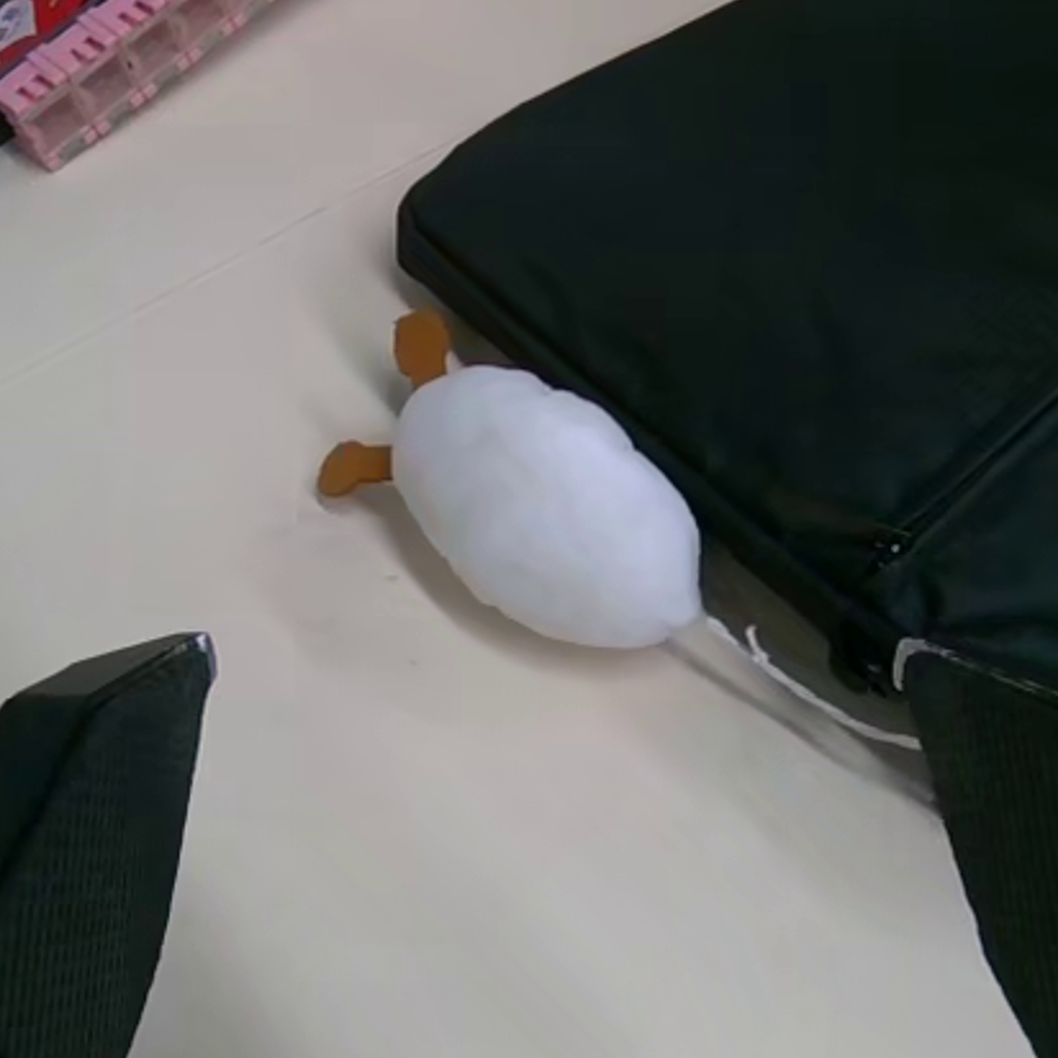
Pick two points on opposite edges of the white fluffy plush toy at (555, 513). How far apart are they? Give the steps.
Actual size ~ 9.5 cm
Endpoints: (398, 420), (700, 600)
Size in pixels = sqrt((700 - 398)**2 + (600 - 420)**2) = 352 px
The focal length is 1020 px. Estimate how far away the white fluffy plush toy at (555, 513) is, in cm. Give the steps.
Distance = focal length * actual size / size in pixels = 1020 * 9.5 / 352 = 27.5 cm
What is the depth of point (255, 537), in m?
0.305
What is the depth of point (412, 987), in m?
0.229
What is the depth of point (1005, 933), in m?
0.082
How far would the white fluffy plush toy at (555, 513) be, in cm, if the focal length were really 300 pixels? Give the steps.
Distance = focal length * actual size / size in pixels = 300 * 9.5 / 352 = 8.1 cm
